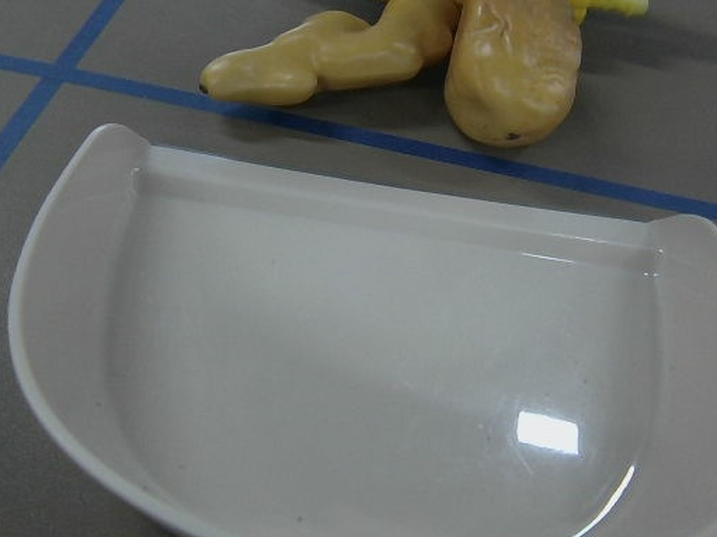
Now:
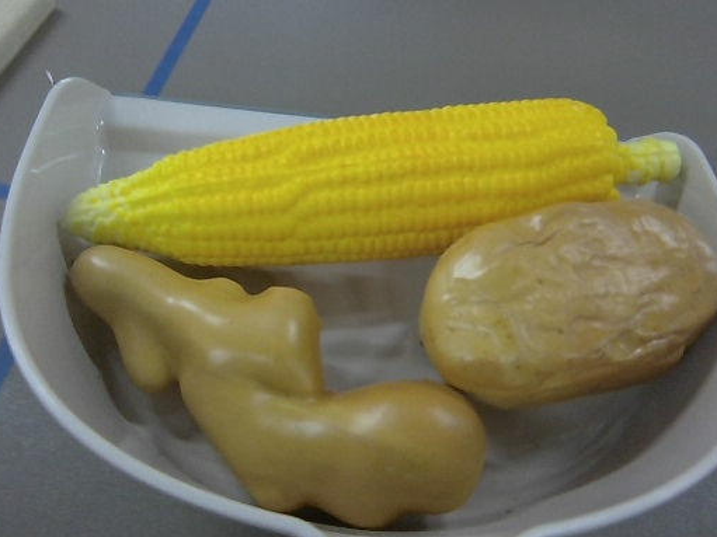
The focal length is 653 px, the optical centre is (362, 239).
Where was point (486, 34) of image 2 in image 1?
out of view
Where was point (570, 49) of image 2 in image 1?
out of view
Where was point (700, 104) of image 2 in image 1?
out of view
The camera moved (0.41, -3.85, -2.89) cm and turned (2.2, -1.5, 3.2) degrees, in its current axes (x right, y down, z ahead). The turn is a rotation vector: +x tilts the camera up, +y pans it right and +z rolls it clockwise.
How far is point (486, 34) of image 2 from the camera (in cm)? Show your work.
Same point in image 1: out of view, so can't triangulate
Depth by eye ≈ 45.1 cm
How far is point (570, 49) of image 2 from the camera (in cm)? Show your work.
Same point in image 1: out of view, so can't triangulate
Depth by eye ≈ 44.4 cm
